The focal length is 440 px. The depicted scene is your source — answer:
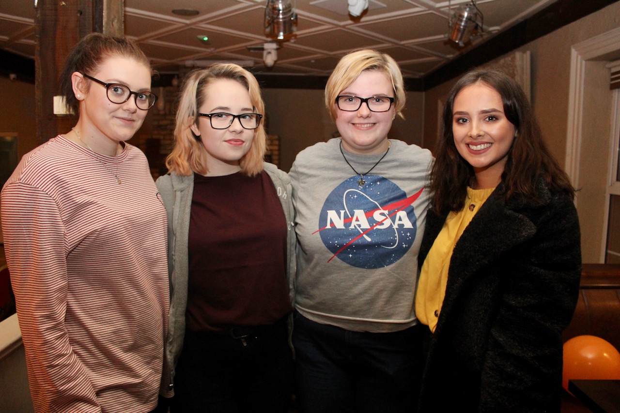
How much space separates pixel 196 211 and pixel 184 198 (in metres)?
0.06

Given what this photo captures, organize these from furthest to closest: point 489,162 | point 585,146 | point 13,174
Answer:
point 585,146
point 489,162
point 13,174

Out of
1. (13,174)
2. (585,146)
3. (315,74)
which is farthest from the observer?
(315,74)

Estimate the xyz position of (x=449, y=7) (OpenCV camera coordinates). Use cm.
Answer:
(132, -189, 415)

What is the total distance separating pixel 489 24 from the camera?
480 cm

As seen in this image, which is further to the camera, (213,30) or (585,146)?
(213,30)

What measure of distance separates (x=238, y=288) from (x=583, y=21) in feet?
12.1

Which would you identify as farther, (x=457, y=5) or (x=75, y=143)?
(x=457, y=5)

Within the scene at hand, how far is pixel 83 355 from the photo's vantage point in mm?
1214

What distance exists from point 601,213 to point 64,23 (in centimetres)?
401

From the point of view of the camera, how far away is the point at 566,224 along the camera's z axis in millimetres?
1189

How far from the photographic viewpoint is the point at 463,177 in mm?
1511

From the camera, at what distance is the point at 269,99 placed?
8531 millimetres

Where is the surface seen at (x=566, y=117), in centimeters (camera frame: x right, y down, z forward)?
(223, -78, 380)

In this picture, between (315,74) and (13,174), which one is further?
(315,74)

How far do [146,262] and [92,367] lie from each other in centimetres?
32

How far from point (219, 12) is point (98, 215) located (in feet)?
12.7

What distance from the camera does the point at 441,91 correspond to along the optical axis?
24.5 ft

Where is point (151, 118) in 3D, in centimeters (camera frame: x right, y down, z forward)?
(-293, -163, 811)

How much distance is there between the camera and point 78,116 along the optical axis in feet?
4.25

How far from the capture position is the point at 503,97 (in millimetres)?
1321

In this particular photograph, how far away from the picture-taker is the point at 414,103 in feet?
28.1

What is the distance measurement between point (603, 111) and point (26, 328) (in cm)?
413
